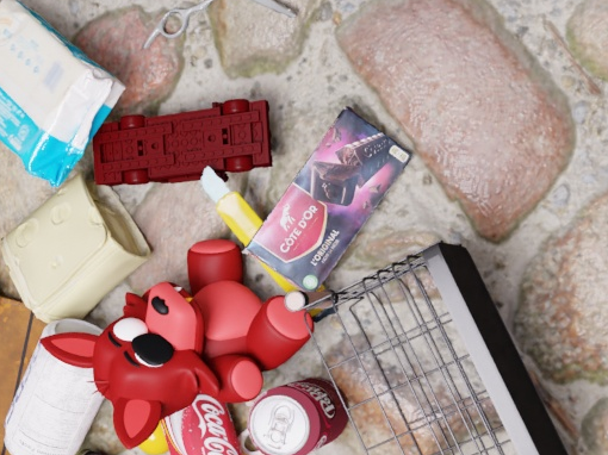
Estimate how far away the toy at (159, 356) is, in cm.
95.5
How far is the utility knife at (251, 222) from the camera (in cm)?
97.7
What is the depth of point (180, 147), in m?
0.97
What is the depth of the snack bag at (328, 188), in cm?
95.7
